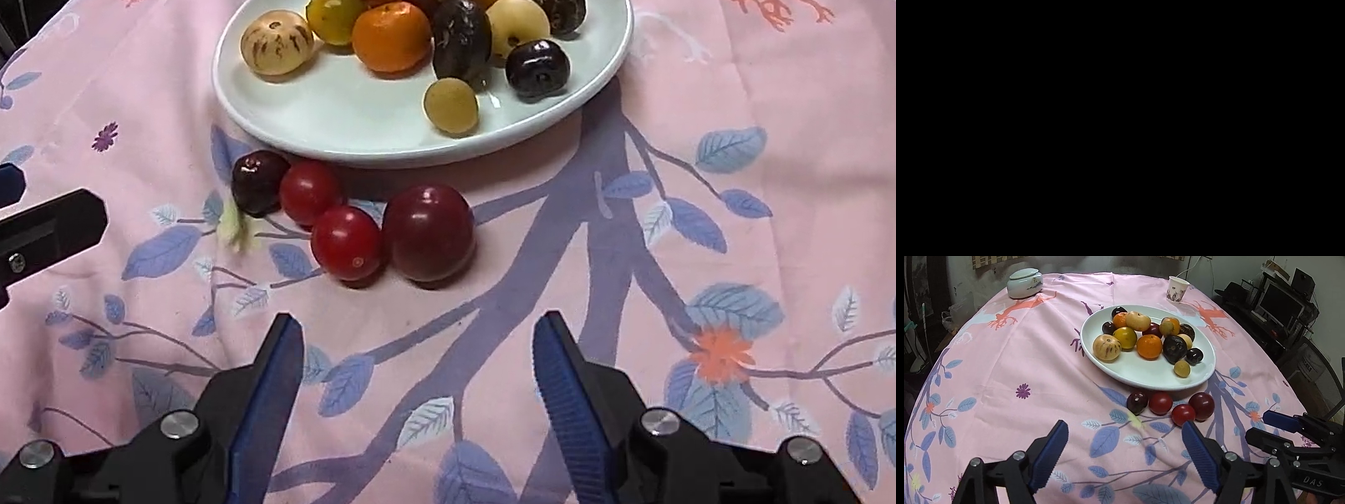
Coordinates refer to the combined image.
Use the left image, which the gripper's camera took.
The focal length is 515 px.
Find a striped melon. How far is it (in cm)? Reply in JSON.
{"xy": [276, 43], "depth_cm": 28.8}
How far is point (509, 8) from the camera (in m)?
0.265
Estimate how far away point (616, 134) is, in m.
0.248
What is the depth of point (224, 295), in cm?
22.2
